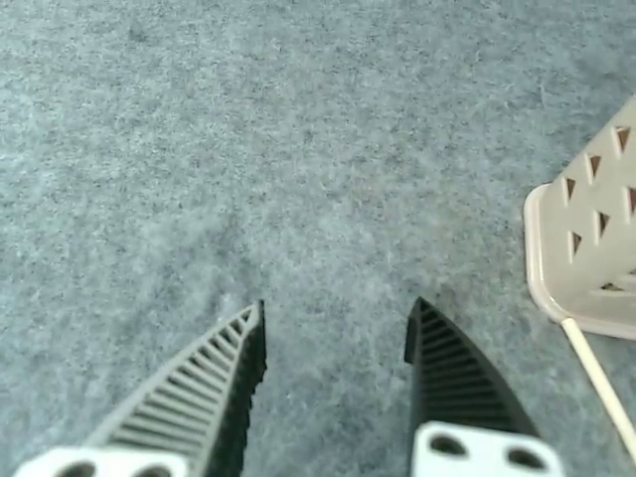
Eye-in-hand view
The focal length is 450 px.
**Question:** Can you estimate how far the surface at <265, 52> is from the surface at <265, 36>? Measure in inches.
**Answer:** 0.5 inches

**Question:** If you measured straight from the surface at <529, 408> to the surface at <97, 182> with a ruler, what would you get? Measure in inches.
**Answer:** 8.0 inches

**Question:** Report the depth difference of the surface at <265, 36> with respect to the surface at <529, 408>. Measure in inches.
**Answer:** 3.4 inches

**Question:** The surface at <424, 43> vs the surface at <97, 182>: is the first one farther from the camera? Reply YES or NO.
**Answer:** YES

